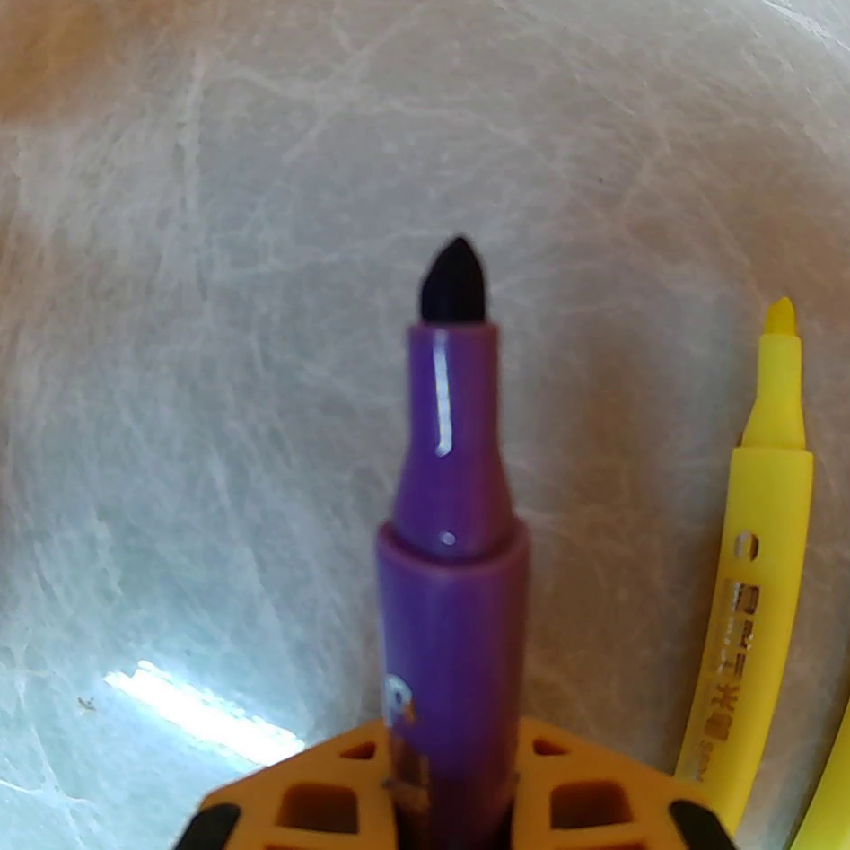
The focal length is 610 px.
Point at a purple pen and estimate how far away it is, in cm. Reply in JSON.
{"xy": [454, 545], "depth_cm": 5.0}
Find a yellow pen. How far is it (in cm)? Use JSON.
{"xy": [769, 477], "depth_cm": 8.4}
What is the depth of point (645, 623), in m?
0.095
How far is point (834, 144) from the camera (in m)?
0.100
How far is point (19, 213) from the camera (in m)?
0.106
